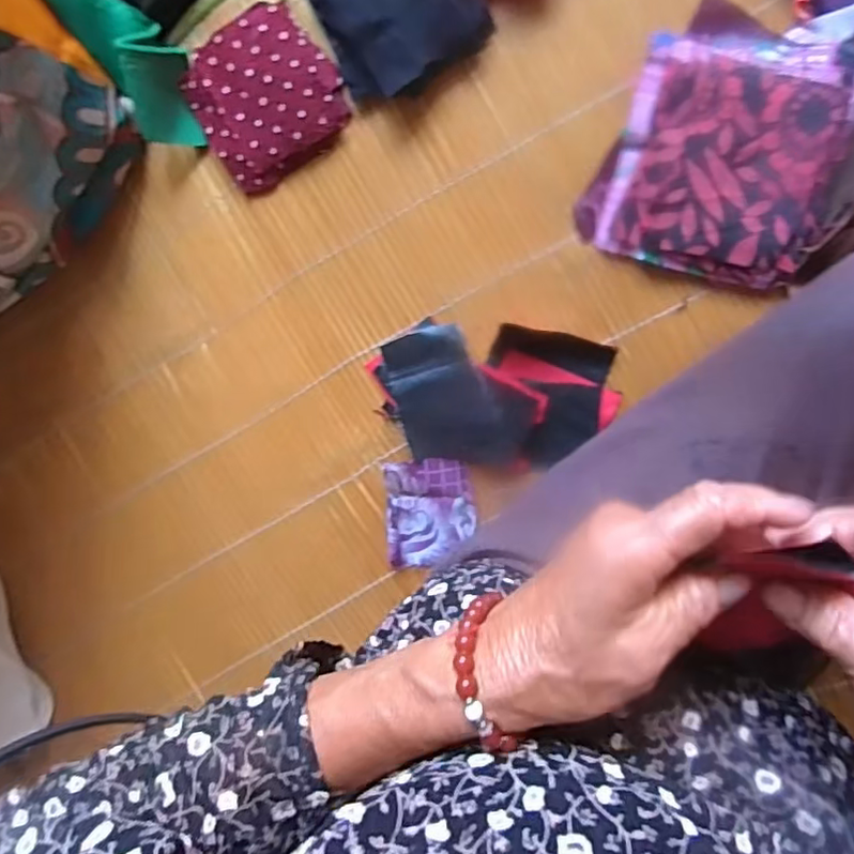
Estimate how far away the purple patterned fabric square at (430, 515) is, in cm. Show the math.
Opposite edges: (429, 459), (429, 568)
Physical span ≈ 7.2 cm
Apparent span = 568 − 459 = 109 px
Focal length ≈ 630 px
Depth = focal length × physical span / apparent span = 630 × 7.2 / 109 = 41.6 cm
